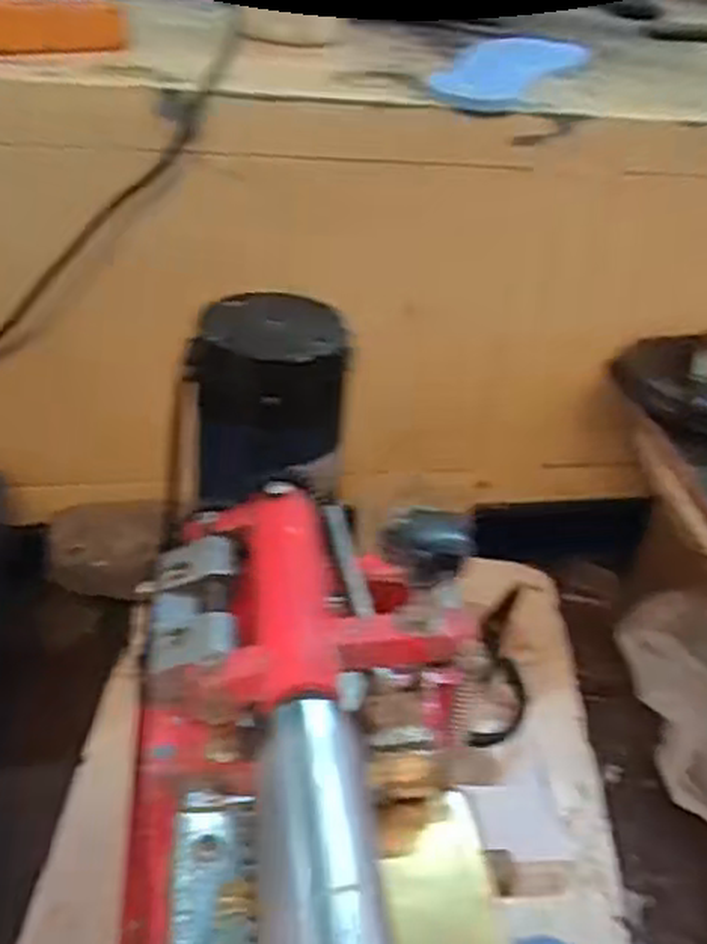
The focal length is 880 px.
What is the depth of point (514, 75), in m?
0.69
